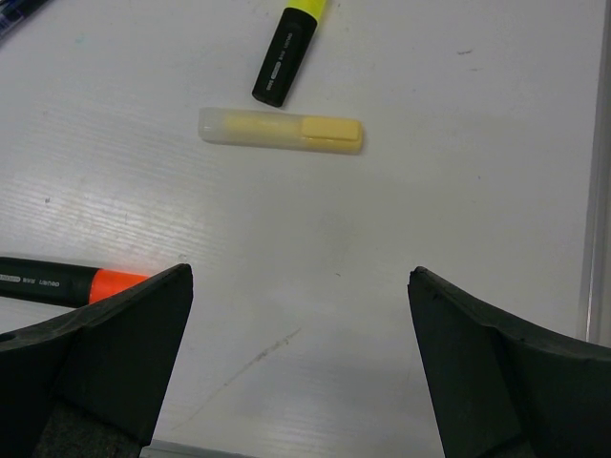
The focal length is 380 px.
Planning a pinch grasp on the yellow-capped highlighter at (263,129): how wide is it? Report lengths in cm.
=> 2.4 centimetres
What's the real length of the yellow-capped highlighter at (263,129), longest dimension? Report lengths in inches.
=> 4.6 inches
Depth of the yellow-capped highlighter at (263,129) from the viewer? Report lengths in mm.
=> 267 millimetres
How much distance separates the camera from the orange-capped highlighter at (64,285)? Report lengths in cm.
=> 23.5 centimetres
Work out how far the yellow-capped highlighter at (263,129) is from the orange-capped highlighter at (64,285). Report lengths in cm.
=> 16.5 centimetres
